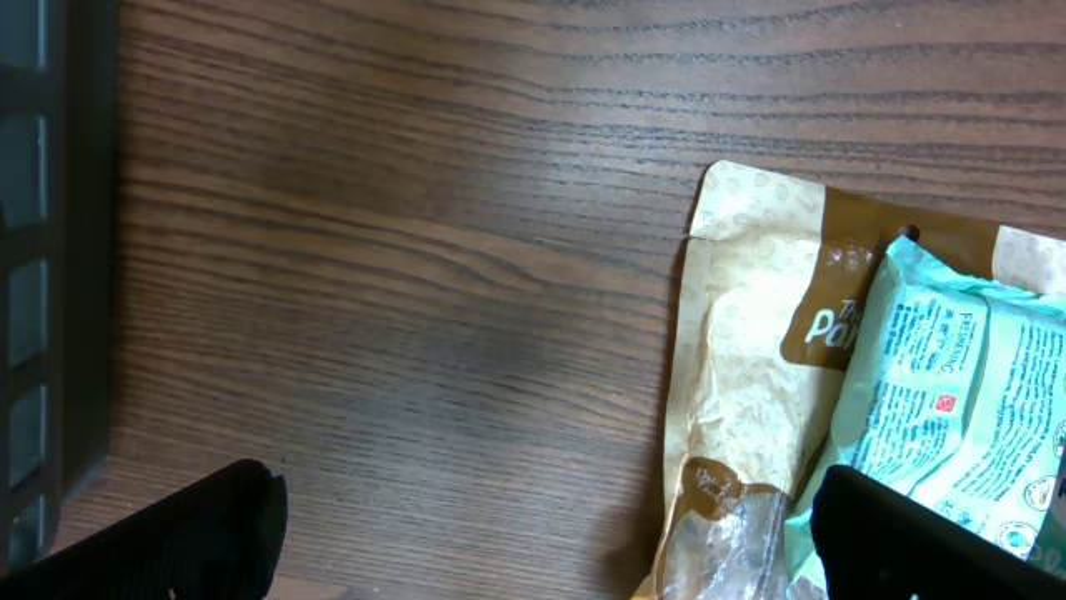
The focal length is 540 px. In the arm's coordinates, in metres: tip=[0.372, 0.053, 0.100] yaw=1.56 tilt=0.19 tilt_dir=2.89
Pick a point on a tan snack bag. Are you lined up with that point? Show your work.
Tan snack bag: at (790, 240)
Spot straight below the gripper: (518, 315)
Error right in the image ≈ 0.094 m
Error up in the image ≈ 0.029 m
Image right, in the arm's axes = (cos(yaw), sin(yaw)) = (cos(1.56), sin(1.56)) = (0.011, 1.000)
Image up, in the arm's axes = (-sin(yaw), cos(yaw)) = (-1.000, 0.011)
Move = error right × image right + error up × image up = 0.094 × (0.011, 1.000) + 0.029 × (-1.000, 0.011) = (-0.028, 0.094) m
Target = tip + move = (0.372, 0.053) + (-0.028, 0.094) = (0.344, 0.147) m
Distance to move = √((-0.028)² + 0.094²) = 0.098 m
Lined up (within 0.02 m)? 0.098 ≥ 0.02, so no
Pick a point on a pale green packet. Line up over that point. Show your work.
Pale green packet: at (950, 415)
Spot straight below the gripper: (518, 315)
Error right in the image ≈ 0.139 m
Error up in the image ≈ -0.023 m
Image right, in the arm's axes = (cos(yaw), sin(yaw)) = (cos(1.56), sin(1.56)) = (0.011, 1.000)
Image up, in the arm's axes = (-sin(yaw), cos(yaw)) = (-1.000, 0.011)
Move = error right × image right + error up × image up = 0.139 × (0.011, 1.000) + (-0.023) × (-1.000, 0.011) = (0.025, 0.139) m
Target = tip + move = (0.372, 0.053) + (0.025, 0.139) = (0.397, 0.192) m
Distance to move = √(0.025² + 0.139²) = 0.141 m
Already lined up (within 0.02 m)? 0.141 ≥ 0.02, so no
